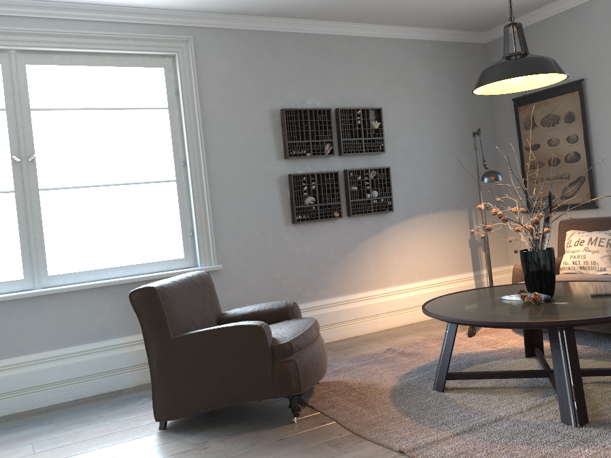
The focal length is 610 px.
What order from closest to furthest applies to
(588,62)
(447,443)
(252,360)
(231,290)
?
(447,443)
(252,360)
(231,290)
(588,62)

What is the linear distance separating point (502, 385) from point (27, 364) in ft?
9.89

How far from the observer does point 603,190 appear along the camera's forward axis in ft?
17.1

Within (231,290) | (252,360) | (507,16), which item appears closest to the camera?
(252,360)

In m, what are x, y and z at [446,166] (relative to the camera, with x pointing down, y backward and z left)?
(-0.61, -5.89, -1.38)

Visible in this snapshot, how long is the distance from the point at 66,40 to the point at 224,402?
9.06ft

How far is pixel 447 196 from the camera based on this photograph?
5875mm

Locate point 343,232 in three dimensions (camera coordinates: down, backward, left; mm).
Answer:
(29, -5294, -334)

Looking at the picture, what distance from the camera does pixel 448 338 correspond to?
11.2 ft

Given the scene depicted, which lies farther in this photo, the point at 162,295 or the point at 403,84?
the point at 403,84

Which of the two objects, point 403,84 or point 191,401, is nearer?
point 191,401

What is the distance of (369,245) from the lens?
542 cm

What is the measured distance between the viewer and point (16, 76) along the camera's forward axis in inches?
162

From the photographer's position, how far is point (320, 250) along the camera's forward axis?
204 inches

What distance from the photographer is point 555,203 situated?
5629mm

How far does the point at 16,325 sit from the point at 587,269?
159 inches

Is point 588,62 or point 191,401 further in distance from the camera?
point 588,62

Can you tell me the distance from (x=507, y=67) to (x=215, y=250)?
8.34 ft

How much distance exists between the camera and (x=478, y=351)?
4168 mm

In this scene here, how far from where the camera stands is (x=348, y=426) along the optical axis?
304 centimetres

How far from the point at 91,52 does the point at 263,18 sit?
140 cm

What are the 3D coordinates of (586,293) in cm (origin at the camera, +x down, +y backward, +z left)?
(35, -335, -155)

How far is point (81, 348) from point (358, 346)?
6.83 ft
